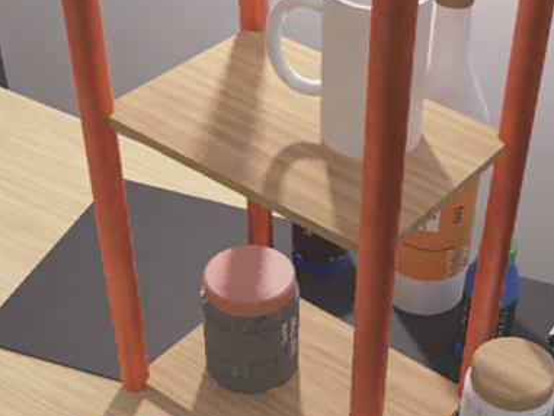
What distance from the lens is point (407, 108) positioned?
513 millimetres

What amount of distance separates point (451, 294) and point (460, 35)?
0.245 meters

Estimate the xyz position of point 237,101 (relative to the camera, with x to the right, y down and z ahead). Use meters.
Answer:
(-0.025, -0.070, 0.702)

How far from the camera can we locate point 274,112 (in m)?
0.691

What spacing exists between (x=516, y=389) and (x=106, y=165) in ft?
1.002

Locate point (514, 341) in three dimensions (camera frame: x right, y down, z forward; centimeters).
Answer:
(16.0, 9.0, 69.4)

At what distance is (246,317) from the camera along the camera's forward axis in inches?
30.53

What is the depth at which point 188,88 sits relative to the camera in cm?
71.4

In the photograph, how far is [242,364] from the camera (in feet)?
2.626

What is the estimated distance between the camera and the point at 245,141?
665 mm

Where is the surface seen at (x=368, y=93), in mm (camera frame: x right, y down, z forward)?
(44, -56, 511)

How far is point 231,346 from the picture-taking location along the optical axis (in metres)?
0.791

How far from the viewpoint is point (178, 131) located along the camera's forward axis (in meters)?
0.674

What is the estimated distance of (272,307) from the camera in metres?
0.773

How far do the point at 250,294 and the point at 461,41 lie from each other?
243mm
